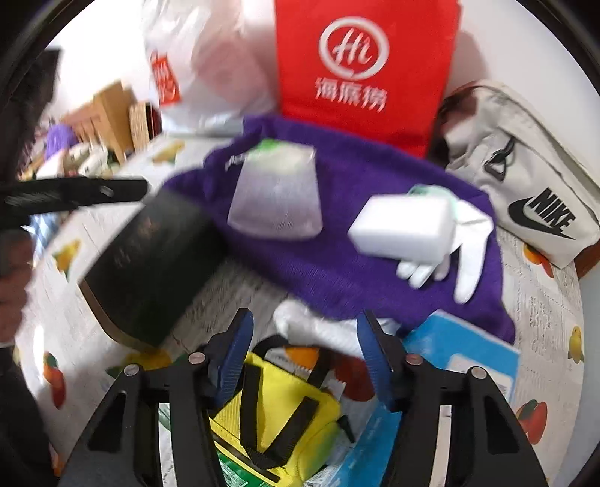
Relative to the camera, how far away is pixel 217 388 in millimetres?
64

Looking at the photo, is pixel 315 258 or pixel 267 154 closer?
pixel 315 258

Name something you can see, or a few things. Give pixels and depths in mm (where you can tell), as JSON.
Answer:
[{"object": "green cuff", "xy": [445, 191], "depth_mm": 202}, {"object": "white cloth", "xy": [319, 330], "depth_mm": 146}, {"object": "grey Nike bag", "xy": [525, 180]}, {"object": "dark book", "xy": [150, 262], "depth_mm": 135}, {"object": "yellow pouch", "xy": [278, 416], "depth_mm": 119}, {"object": "purple towel", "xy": [338, 262], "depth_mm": 203}]

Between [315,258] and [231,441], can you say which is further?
[315,258]

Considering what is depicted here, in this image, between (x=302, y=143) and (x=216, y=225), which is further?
(x=302, y=143)

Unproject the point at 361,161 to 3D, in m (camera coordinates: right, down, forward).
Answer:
(0.075, -0.124, 0.283)

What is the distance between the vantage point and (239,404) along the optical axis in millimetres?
122

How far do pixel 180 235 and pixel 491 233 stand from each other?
0.29 m

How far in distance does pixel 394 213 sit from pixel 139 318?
0.679 feet

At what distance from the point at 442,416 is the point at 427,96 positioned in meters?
0.30

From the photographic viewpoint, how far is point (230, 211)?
21.5 cm

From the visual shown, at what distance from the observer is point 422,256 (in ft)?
0.51

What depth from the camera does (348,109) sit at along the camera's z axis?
0.851 feet

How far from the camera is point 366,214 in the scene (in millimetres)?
195

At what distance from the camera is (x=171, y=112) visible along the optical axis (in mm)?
286

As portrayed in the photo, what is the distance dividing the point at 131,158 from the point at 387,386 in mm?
518

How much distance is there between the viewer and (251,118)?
0.29 m

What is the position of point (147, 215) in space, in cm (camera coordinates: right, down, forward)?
(-13.1, -3.3, 15.8)
